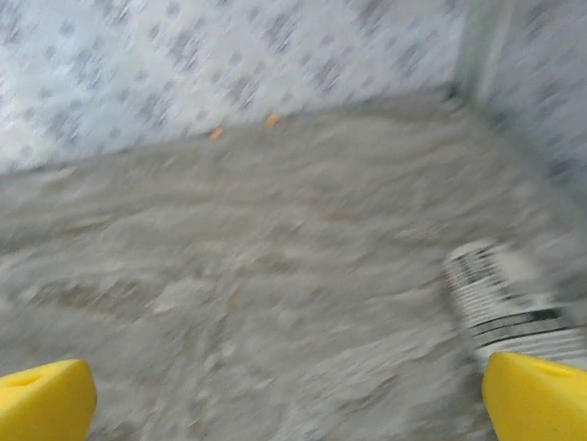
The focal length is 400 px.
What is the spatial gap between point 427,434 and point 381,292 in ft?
0.36

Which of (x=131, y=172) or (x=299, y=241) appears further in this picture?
(x=131, y=172)

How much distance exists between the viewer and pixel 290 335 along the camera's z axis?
11.89 inches

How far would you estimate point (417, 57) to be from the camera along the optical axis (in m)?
0.54

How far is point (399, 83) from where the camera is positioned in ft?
1.84

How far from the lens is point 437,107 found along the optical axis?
0.52 metres

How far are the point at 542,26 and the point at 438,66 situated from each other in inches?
5.40

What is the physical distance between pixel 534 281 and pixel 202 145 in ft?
1.27

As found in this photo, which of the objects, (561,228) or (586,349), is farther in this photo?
(561,228)

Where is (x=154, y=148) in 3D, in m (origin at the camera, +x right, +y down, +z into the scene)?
(-0.180, -0.093, 0.508)

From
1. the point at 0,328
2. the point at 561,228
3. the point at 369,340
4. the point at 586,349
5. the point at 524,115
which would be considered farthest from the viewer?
the point at 524,115

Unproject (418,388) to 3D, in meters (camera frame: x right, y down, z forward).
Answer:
(0.085, 0.114, 0.266)

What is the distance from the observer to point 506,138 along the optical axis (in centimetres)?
52.4

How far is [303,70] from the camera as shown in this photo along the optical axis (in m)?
0.52

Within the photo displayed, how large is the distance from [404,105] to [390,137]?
3.27 inches

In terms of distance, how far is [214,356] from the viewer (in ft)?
0.97

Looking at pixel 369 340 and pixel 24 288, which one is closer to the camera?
pixel 369 340

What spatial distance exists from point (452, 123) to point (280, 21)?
241 mm

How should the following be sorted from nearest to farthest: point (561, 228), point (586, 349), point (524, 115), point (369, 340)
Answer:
point (586, 349), point (369, 340), point (561, 228), point (524, 115)

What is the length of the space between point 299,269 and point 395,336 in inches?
3.87

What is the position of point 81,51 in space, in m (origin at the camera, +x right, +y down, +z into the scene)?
(-0.241, -0.191, 0.441)

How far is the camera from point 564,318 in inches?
9.90

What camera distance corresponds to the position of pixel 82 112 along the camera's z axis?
0.48 m
